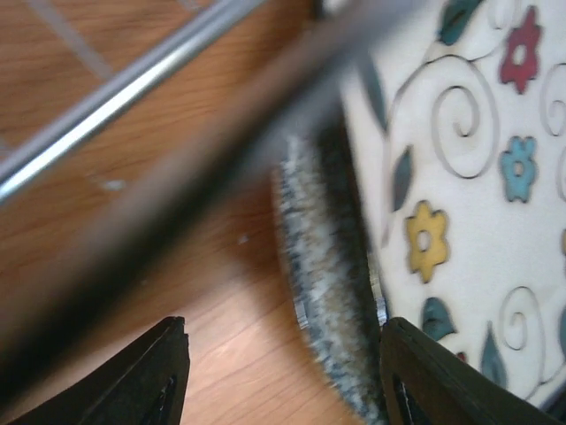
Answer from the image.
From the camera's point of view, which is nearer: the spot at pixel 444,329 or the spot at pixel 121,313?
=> Of the spot at pixel 444,329 and the spot at pixel 121,313, nearest the camera position is the spot at pixel 121,313.
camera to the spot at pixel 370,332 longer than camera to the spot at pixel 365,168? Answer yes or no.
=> Yes.
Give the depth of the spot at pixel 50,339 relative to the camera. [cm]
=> The camera's distance to the spot at pixel 50,339 comes out to 10.5 cm.
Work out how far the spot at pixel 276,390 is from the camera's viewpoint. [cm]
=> The estimated depth of the spot at pixel 276,390 from the camera is 14.4 cm.
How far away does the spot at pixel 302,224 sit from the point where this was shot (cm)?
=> Seen from the camera, the spot at pixel 302,224 lies at a depth of 12.4 cm.
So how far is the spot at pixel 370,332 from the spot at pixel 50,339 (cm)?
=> The segment joining the spot at pixel 370,332 and the spot at pixel 50,339 has a length of 12.0 cm.
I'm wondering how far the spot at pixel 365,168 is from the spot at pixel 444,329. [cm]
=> The distance separating the spot at pixel 444,329 and the spot at pixel 365,168 is roughly 9.0 cm.
